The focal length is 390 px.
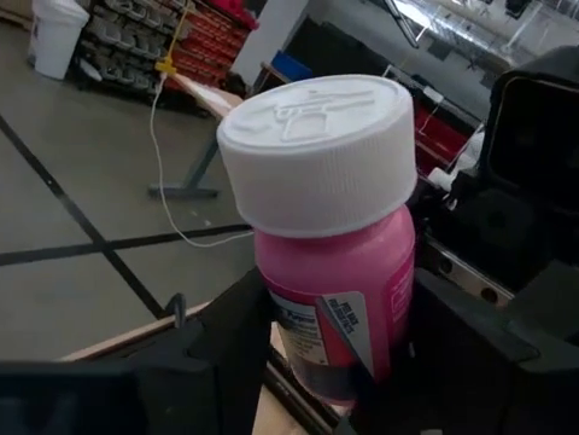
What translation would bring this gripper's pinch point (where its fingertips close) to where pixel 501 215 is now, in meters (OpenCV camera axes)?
(0.069, -0.021, 0.042)

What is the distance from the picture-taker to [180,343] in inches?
2.53

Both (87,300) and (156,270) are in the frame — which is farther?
(156,270)

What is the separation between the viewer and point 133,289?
1.934 m

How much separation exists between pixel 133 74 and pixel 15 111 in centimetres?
149.9

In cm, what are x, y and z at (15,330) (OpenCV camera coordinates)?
(-100.2, 41.3, 145.3)

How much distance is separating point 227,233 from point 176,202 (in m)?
0.423

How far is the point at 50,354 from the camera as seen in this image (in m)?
1.451

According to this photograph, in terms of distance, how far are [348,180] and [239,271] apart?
8.317 feet

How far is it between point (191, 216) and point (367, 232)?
2.791 meters

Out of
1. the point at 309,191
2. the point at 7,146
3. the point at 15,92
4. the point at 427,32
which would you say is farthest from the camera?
the point at 427,32

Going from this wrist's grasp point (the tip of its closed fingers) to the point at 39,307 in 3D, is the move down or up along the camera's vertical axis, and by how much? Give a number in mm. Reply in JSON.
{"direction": "down", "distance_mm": 339}

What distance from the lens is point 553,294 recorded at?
4.26 inches

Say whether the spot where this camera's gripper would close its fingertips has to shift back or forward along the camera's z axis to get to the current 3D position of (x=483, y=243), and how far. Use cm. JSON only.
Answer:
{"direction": "forward", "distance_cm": 4.1}

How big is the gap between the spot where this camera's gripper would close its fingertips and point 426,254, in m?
0.074

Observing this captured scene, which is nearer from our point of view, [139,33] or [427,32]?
[139,33]

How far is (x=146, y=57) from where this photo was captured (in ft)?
13.023

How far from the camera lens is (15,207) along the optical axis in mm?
1963

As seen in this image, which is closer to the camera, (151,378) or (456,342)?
(151,378)

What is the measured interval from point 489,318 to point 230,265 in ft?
8.290

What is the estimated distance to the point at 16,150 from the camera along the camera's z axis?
2.337 metres

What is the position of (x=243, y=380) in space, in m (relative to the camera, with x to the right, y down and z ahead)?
(-0.009, 0.031, 0.075)

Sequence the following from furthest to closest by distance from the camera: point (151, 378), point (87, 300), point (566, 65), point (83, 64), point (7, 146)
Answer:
1. point (83, 64)
2. point (7, 146)
3. point (87, 300)
4. point (566, 65)
5. point (151, 378)

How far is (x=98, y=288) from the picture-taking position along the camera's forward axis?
1.824 m

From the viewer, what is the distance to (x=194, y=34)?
3.973m

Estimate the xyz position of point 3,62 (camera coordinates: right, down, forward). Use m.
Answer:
(-2.270, -1.230, 3.178)

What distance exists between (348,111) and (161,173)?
3.188 metres
